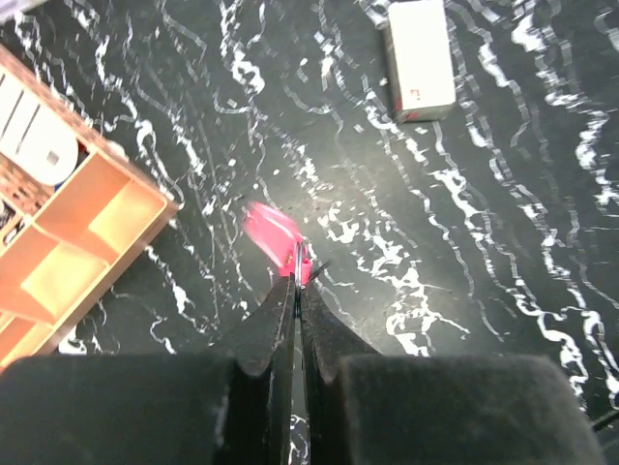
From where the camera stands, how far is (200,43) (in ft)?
1.35

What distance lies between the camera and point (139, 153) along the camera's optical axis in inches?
16.01

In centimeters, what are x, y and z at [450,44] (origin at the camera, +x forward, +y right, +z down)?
(42.0, 16.5, -21.3)

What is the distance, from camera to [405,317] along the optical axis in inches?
16.16

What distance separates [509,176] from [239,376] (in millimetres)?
453

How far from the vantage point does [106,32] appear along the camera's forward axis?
1.342 feet

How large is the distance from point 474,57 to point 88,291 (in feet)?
1.56

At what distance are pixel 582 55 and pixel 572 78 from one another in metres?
0.03

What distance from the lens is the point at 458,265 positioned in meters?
0.41

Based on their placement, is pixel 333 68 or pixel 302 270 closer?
pixel 302 270

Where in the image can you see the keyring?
(274, 234)

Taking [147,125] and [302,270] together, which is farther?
[147,125]

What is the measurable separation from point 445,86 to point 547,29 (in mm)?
161

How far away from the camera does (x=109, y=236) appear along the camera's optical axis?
1.313 feet

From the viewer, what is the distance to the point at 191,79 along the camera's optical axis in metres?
0.41

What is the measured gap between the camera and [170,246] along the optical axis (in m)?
0.41

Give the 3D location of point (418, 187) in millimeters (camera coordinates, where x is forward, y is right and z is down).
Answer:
(415, 127, -52)

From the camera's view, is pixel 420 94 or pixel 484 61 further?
pixel 484 61
